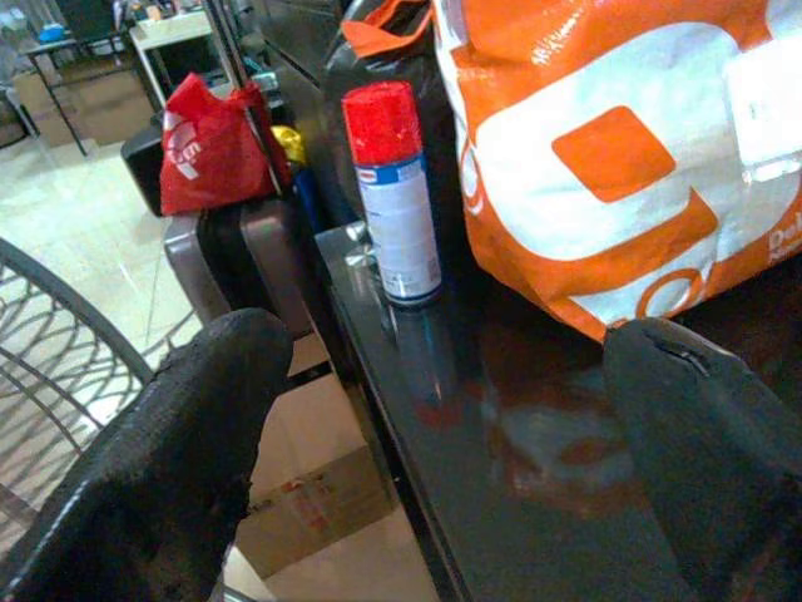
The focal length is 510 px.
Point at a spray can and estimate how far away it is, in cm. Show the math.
Pixel: (392, 188)
Edges: (375, 83), (414, 301)
Size in pixels = sqrt((414 - 375)^2 + (301 - 83)^2) = 221 px
Actual size ≈ 20.1 cm
Distance from the camera = focal length * actual size / size in pixels = 510 * 20.1 / 221 = 46.4 cm
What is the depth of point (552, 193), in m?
0.349
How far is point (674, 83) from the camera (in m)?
0.306
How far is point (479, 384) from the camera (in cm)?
41.7
